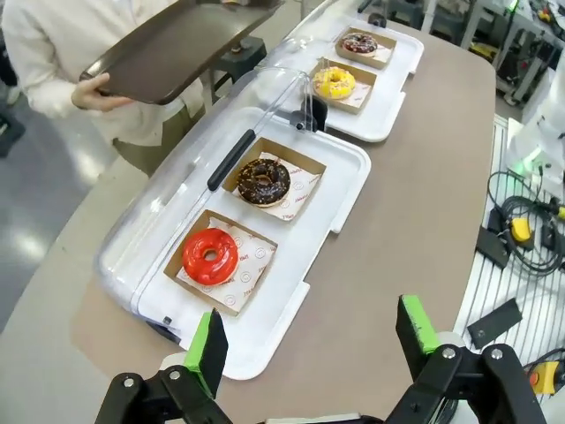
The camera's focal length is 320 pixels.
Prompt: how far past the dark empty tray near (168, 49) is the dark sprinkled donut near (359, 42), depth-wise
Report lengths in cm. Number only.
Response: 19.3

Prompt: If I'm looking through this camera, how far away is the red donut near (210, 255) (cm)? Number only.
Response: 50.8

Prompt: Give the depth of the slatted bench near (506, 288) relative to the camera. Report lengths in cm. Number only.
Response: 61.3

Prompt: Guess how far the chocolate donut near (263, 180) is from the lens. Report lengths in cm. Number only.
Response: 55.7

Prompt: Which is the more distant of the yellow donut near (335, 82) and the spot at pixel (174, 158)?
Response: yellow donut near (335, 82)

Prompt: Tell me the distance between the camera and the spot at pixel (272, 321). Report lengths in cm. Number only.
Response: 46.5

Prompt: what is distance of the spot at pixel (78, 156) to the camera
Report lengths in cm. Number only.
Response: 177.3

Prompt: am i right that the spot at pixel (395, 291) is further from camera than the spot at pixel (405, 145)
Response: no

